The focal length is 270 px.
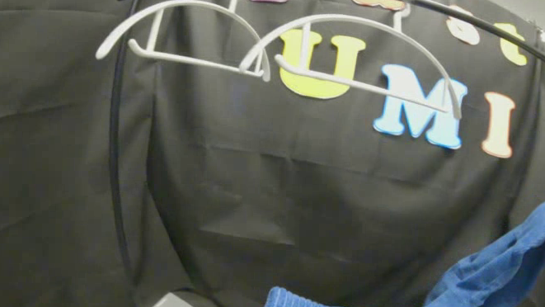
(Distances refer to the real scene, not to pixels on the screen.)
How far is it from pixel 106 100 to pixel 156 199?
1.882ft

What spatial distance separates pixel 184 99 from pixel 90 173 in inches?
20.38

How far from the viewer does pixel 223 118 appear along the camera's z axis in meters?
1.040

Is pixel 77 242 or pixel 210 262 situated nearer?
pixel 77 242

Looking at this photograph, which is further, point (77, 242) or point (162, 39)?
point (162, 39)

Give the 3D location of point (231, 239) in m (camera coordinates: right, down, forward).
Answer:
(-0.170, 0.395, 1.008)

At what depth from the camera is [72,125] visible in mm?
743

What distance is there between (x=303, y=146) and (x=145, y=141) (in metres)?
0.674

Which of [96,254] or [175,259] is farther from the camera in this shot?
[175,259]

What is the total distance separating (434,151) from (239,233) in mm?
865

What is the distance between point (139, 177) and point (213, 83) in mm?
546

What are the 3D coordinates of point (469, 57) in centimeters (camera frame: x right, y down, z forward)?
(87.4, -52.6, 86.2)

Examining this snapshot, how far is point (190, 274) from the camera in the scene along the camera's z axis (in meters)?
1.135

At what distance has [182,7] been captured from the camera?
103.4 cm

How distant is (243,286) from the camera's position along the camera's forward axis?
3.217 ft

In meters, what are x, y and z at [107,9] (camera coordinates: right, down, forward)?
(-0.655, -0.690, 0.752)

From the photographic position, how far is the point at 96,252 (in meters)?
0.828

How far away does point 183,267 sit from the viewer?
3.801ft

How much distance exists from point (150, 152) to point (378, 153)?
0.978 meters

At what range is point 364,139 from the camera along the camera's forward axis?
95.6cm

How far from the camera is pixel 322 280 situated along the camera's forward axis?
858mm
